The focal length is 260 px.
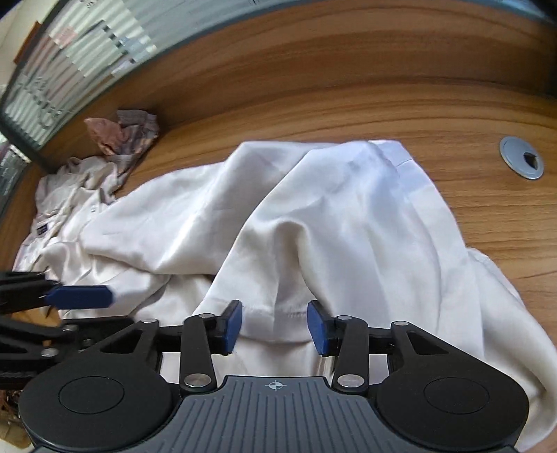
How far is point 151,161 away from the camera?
14.97 inches

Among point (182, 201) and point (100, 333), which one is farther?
point (182, 201)

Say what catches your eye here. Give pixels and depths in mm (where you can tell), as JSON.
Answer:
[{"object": "wooden table", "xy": [382, 98], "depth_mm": 260}, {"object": "white shirt", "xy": [313, 227]}]

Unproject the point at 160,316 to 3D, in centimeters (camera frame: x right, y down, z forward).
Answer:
(-11.0, 7.5, 22.7)

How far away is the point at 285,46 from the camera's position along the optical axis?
0.864 feet

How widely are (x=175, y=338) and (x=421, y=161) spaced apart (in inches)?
9.45

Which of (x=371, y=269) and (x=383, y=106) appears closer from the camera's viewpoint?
(x=371, y=269)

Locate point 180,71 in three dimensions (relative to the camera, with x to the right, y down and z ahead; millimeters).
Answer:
(-142, -253, 312)

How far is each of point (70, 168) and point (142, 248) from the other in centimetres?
56.4

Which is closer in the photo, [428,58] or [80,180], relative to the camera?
[428,58]

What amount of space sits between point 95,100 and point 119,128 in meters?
0.091

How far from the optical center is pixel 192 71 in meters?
0.312

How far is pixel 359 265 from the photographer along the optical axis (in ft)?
0.409

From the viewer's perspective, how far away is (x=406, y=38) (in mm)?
211

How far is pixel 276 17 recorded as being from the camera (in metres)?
0.228

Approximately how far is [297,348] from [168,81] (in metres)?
0.407

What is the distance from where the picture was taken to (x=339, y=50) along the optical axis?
0.254 m

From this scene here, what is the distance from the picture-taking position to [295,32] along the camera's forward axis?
243 millimetres
